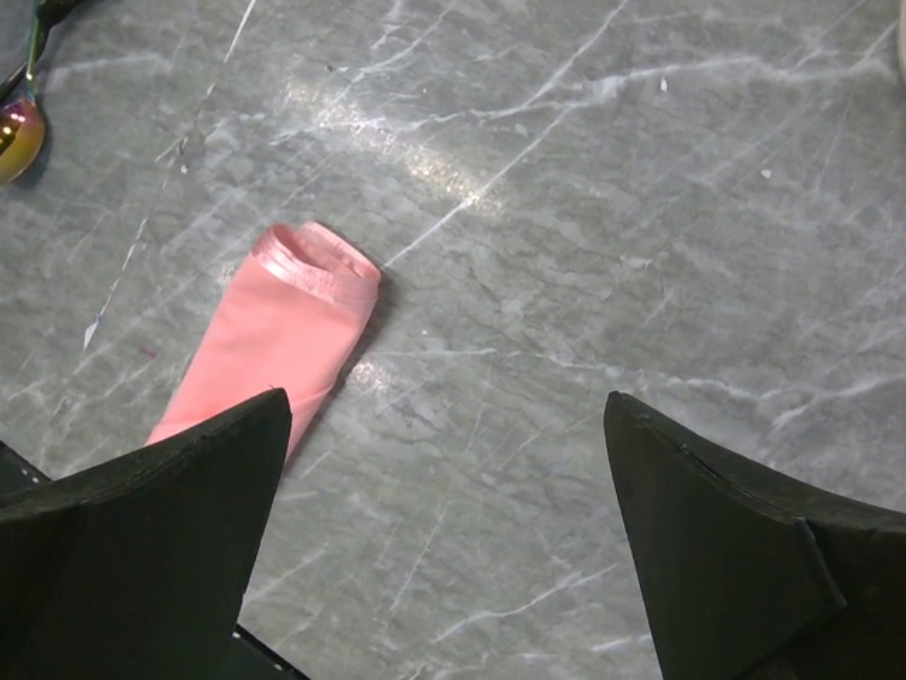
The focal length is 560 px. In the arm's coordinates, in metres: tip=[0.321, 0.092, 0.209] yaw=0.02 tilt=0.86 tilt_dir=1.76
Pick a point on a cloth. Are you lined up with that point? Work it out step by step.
Cloth: pixel (290, 318)
Spot straight below the gripper: (520, 356)
Error right in the image: about -0.138 m
Error up in the image: about 0.024 m
Image right, in the arm's axes = (cos(yaw), sin(yaw)) = (cos(0.02), sin(0.02)) = (1.000, 0.020)
Image up, in the arm's axes = (-sin(yaw), cos(yaw)) = (-0.020, 1.000)
Move = error right * image right + error up * image up = -0.138 * (1.000, 0.020) + 0.024 * (-0.020, 1.000) = (-0.138, 0.021) m
Target = tip + move = (0.321, 0.092) + (-0.138, 0.021) = (0.183, 0.113) m
Length of the move = sqrt((-0.138)^2 + 0.021^2) = 0.140 m
Lined up (within 0.02 m)? 0.140 >= 0.02, so no
